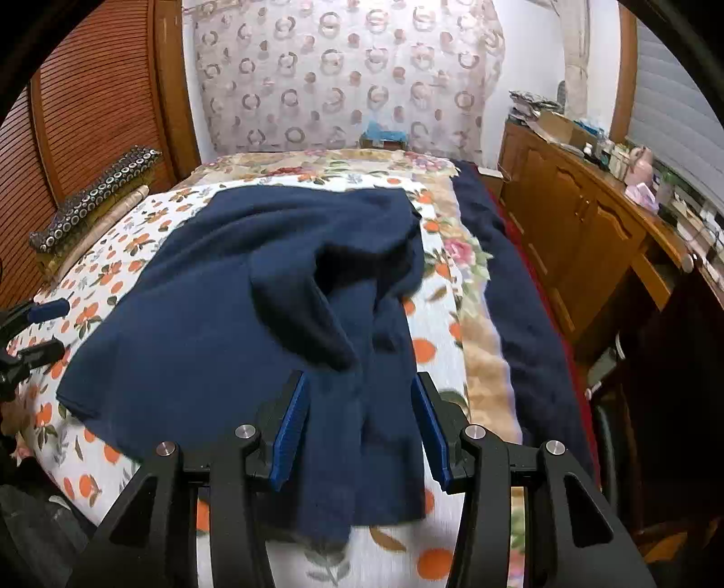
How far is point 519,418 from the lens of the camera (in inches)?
15.34

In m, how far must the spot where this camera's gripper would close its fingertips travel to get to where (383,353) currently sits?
0.048

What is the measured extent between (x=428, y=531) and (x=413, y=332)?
0.131m

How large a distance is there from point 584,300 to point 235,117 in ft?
8.335

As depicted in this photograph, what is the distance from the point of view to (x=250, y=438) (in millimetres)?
72

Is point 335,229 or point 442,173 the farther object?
point 442,173

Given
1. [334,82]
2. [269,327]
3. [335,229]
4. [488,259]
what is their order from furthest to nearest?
[334,82]
[488,259]
[335,229]
[269,327]

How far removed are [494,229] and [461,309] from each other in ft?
1.308

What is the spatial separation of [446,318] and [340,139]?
6.693 feet

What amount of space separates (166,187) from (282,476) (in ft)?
5.150

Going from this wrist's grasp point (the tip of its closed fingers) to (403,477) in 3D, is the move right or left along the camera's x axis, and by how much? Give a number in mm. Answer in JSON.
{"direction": "right", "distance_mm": 23}

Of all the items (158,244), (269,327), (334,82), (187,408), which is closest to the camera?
(187,408)

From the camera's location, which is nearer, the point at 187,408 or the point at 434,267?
the point at 187,408

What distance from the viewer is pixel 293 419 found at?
3.62 inches

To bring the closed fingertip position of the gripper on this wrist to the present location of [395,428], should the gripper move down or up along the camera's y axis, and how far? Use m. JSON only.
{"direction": "down", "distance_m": 0.028}

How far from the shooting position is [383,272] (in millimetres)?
202

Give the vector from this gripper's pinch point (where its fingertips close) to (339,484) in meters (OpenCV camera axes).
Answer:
(-0.010, 0.045, -0.017)

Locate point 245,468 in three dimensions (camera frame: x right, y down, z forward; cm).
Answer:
(-3.0, 4.3, 6.2)

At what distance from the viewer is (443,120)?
61.81 inches

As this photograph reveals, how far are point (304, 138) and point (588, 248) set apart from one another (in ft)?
6.401

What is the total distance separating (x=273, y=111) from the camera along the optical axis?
5.392 feet

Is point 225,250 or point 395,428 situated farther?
point 225,250

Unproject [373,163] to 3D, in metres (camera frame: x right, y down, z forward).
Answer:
(0.068, -0.659, 1.144)

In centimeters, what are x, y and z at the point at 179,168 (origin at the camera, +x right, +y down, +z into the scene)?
(-95.8, -75.7, 114.3)

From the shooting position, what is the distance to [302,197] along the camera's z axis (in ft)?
0.854

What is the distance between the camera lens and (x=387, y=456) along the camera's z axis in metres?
0.136

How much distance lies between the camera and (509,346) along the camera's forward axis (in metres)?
0.488
